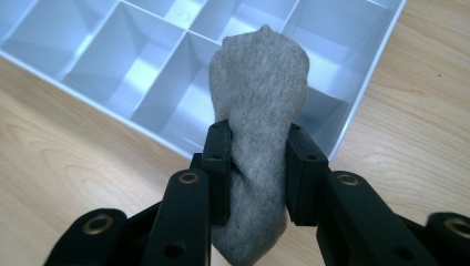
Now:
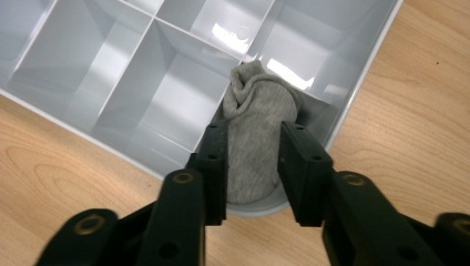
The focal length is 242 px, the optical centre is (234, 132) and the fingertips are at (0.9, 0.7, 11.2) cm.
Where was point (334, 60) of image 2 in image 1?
[342, 72]
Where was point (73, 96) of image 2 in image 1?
[107, 103]
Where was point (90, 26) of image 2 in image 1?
[128, 44]
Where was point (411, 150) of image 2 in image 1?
[423, 154]
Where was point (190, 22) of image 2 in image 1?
[217, 35]
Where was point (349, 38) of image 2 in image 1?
[354, 53]
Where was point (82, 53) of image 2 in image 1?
[118, 67]
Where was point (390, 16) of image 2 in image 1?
[386, 33]
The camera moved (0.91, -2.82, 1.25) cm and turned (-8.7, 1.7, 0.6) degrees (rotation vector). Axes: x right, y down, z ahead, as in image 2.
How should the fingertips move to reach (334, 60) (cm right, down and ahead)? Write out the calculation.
Match in image 1: (342, 72)
Lens distortion: small
Corrected for the turn = (342, 72) rotated by (8.7, -1.7, -0.6) degrees = (338, 31)
Disparity in y = 31 - 60 = -29 px
Pixels from centre = 31 - 132 = -101 px
Depth = (focal length · move down - pixels from centre · move ahead) / disparity = (242 · (-2.82) - (-101) · 1.25) / (-29) = (-682.44 - (-126.25)) / (-29) = -556.19 / (-29) = 19.2 cm
Right of the camera = (x - centre x) · depth / focal length = (334 - 234) · 19.2 / 242 = 7.9 cm
Down from the camera = (y - centre y) · depth / focal length = (60 - 132) · 19.2 / 242 = -5.7 cm
From the fingertips = (right, down, depth) - fingertips = (7.9, -5.7, 19.2) - (0.9, 0.7, 11.2) = (7.0, -6.4, 8.0) cm
Between the fingers? no
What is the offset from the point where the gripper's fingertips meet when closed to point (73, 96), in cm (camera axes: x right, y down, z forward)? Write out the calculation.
Match in image 1: (107, 103)
Lens distortion: small
Corrected for the turn = (107, 103) rotated by (8.7, -1.7, -0.6) degrees = (93, 65)
Disparity in y = 65 - 96 = -31 px
Pixels from centre = 65 - 132 = -67 px
Depth = (focal length · move down - pixels from centre · move ahead) / disparity = (242 · (-2.82) - (-67) · 1.25) / (-31) = (-682.44 - (-83.75)) / (-31) = -598.69 / (-31) = 19.3 cm
Right of the camera ≈ -13.0 cm
Down from the camera ≈ -2.9 cm
From the fingertips = (right, down, depth) - fingertips = (-13.0, -2.9, 19.3) - (0.9, 0.7, 11.2) = (-13.9, -3.6, 8.1) cm
Between the fingers? no
